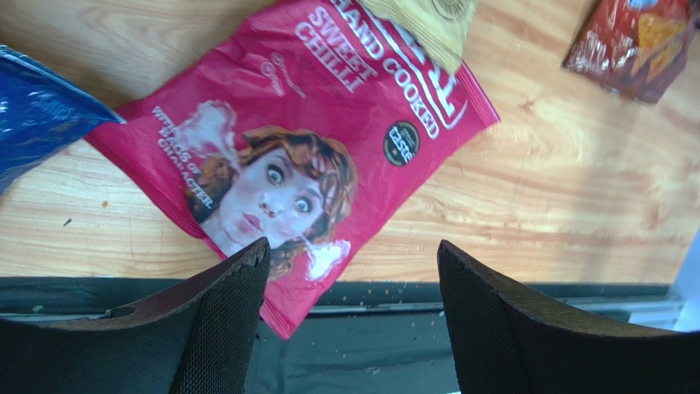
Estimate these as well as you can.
Query: Should a person facing the camera turn left to look at the CHIPS bag at <628, 52>?
Result: yes
Query: If this photo were rotated a quarter turn anticlockwise, which part would the CHIPS bag at <628, 52> end up in, top or bottom?
Result: top
